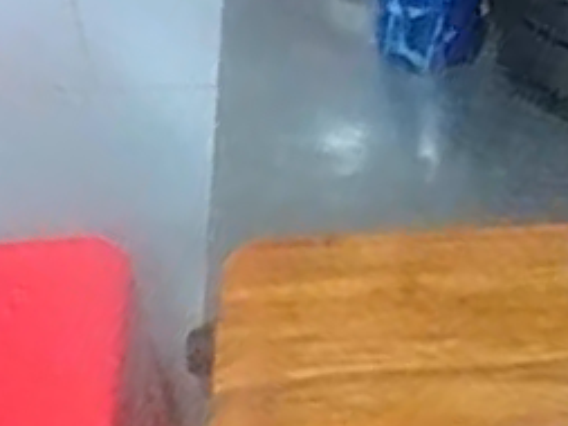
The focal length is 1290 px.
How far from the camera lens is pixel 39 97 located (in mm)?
1120

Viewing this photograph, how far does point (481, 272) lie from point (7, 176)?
0.699 metres

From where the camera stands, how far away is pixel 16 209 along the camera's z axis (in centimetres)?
118.8

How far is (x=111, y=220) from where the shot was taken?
116.4 centimetres

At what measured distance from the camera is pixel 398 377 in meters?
0.522

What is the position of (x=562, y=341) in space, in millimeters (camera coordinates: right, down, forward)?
(115, 53, 527)

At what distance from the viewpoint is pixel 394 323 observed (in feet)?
1.782

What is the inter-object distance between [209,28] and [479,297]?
515mm

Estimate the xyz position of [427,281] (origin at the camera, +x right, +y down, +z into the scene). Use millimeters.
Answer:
(63, 30, 558)

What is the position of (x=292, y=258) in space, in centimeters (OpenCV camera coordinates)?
(0.4, 2.1, 57.7)

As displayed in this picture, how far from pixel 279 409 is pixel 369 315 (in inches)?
2.43

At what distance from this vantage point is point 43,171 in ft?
3.809

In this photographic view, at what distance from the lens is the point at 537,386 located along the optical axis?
1.678 ft

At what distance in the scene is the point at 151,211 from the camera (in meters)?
1.148

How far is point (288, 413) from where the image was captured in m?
0.513
